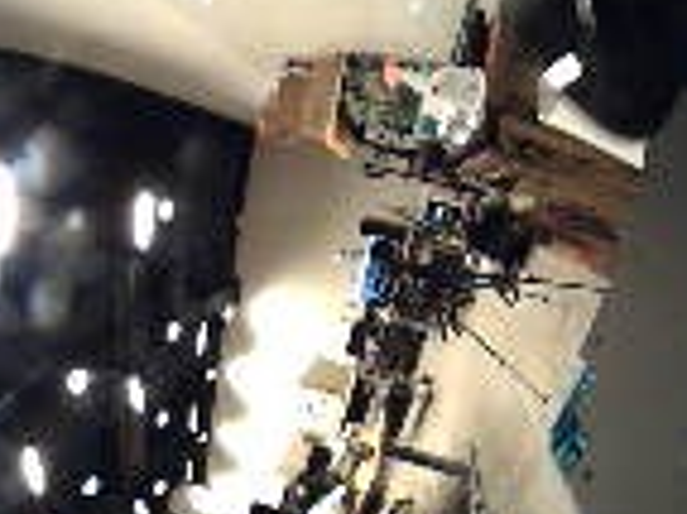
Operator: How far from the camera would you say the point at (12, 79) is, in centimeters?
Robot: Estimated at 213.9 cm.
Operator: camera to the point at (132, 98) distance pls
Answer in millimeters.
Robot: Its depth is about 3586 mm.
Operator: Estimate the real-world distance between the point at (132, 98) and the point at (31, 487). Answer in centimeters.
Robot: About 443.1 cm apart.
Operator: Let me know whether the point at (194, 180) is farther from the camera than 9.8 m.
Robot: No
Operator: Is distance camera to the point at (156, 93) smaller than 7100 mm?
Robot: Yes
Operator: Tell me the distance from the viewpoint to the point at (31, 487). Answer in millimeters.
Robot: Roughly 2304 mm.
